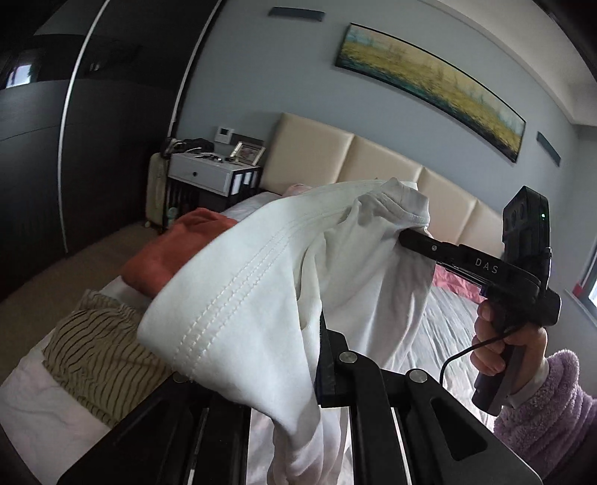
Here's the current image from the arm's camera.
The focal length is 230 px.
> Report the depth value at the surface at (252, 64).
1.17m
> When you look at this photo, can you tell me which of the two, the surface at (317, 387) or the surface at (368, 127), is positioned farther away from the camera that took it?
The surface at (368, 127)
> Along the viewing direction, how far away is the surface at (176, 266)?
0.37m
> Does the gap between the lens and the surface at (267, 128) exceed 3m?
No
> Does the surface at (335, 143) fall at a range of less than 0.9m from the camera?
No
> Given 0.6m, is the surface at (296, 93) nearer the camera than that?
No
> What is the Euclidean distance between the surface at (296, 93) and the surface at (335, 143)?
0.45m
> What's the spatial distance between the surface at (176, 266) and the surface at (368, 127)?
1.34m
